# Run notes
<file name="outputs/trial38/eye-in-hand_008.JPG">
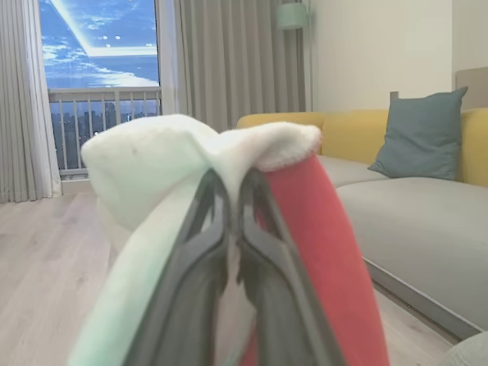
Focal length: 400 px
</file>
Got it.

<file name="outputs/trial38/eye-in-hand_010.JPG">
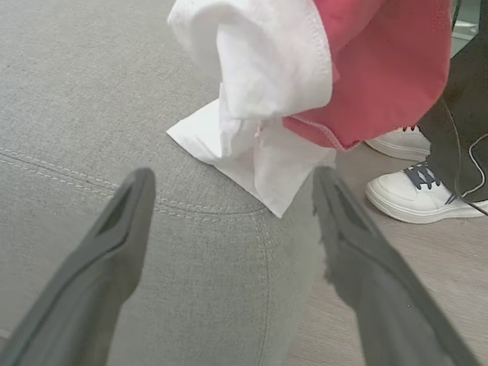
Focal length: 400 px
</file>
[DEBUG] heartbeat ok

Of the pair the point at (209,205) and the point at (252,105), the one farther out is the point at (209,205).
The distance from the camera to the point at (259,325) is 0.35 m.
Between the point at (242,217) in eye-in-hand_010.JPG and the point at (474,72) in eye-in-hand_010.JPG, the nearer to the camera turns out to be the point at (242,217) in eye-in-hand_010.JPG.
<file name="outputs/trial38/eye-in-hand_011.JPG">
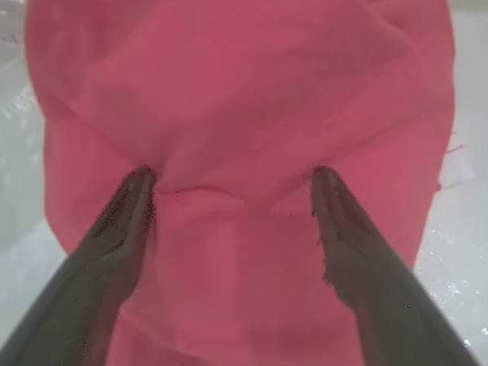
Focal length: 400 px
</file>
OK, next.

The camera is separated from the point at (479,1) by 0.12 m.
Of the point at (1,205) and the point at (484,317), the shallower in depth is the point at (1,205).
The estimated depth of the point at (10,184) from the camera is 0.14 m.
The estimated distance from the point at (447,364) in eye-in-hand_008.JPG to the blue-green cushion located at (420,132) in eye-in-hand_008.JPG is 1.42 m.
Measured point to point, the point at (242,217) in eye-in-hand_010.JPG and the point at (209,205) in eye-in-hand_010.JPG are 0.03 m apart.
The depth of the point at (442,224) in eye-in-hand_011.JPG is 0.16 m.
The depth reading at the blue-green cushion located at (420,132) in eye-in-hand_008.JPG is 1.84 m.
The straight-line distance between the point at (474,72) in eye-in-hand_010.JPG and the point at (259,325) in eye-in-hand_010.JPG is 0.61 m.
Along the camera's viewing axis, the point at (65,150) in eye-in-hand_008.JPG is 3.50 m out.
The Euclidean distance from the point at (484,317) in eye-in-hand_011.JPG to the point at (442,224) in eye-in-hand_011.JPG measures 0.04 m.
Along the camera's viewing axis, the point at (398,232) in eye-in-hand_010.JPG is 0.80 m out.
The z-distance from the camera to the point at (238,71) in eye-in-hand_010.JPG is 0.21 m.
